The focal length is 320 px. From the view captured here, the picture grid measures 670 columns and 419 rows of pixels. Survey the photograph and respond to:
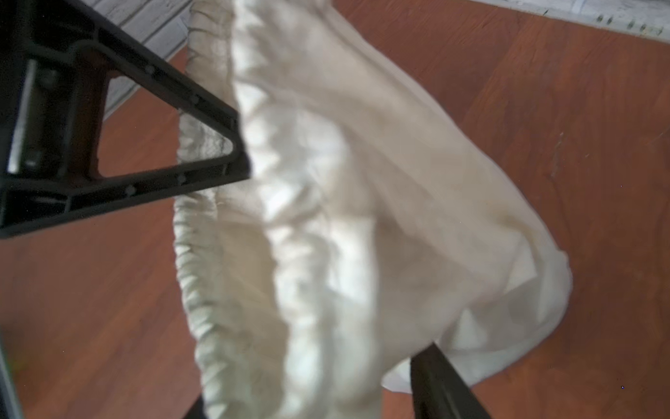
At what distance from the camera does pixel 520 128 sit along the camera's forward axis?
342 mm

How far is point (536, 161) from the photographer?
12.70 inches

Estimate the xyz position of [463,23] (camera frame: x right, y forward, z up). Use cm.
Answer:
(17.7, 42.5, 24.0)

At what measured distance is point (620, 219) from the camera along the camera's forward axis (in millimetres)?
282

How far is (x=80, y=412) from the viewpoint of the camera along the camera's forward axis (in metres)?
0.34

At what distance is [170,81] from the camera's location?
100mm

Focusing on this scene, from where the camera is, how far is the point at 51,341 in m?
0.39

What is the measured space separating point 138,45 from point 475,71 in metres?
0.39

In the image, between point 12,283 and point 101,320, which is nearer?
point 101,320

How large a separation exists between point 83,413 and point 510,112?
1.727ft

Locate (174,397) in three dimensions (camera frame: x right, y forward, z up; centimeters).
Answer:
(-14.8, 32.2, -16.1)

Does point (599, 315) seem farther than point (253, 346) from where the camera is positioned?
Yes

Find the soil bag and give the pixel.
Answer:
(392,192)

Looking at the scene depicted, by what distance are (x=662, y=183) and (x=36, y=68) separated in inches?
16.51

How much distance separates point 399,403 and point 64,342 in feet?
1.21

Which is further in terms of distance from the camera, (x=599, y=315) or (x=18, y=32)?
(x=599, y=315)

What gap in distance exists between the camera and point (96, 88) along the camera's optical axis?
3.83 inches

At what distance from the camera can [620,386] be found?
242 millimetres
